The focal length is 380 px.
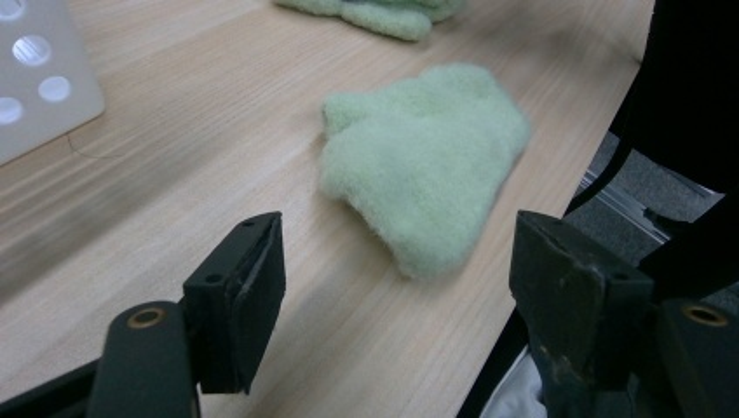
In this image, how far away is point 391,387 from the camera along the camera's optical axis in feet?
0.415

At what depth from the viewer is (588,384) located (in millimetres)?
69

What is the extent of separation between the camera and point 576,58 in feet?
0.849

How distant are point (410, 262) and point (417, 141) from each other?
50 mm

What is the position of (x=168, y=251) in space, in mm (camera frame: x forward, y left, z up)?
(128, 69, -14)

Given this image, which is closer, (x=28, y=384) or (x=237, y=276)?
(x=237, y=276)

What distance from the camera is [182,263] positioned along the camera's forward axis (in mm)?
127

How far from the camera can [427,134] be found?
15.8cm

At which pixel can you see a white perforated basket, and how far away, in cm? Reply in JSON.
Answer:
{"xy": [33, 79], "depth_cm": 11.4}

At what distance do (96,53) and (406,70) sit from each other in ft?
0.476

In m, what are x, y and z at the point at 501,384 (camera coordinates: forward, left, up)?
(0.222, -0.078, -0.103)

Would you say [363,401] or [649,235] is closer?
[363,401]

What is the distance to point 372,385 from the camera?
0.410ft

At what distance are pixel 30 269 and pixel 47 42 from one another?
6.8cm

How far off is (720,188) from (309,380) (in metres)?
1.357

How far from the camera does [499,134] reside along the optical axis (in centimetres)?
17.5

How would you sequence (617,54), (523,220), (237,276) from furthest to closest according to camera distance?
(617,54)
(523,220)
(237,276)

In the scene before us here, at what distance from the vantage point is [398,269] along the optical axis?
14.8 cm
